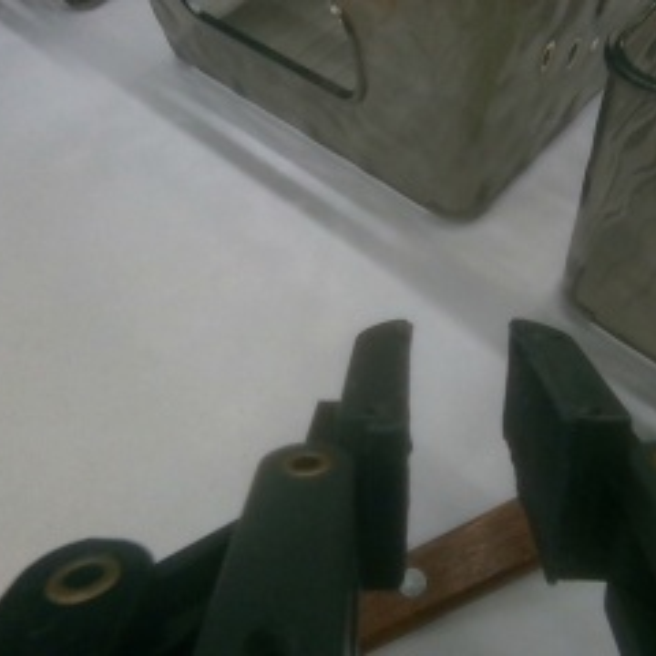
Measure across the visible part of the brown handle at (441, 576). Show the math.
Actual size ≈ 1.4 cm
Endpoints: (425, 545), (456, 606)
Size in the image = √((456 - 425)² + (606 - 545)²) = 68 px
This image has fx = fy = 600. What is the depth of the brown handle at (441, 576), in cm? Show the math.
Distance from the camera = focal length × actual size / size in the image = 600 × 1.4 / 68 = 12.4 cm
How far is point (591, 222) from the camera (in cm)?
13.4
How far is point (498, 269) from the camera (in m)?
0.174
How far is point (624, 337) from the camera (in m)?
0.155
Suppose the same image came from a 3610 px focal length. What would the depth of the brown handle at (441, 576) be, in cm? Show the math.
Distance from the camera = focal length × actual size / size in the image = 3610 × 1.4 / 68 = 74.3 cm
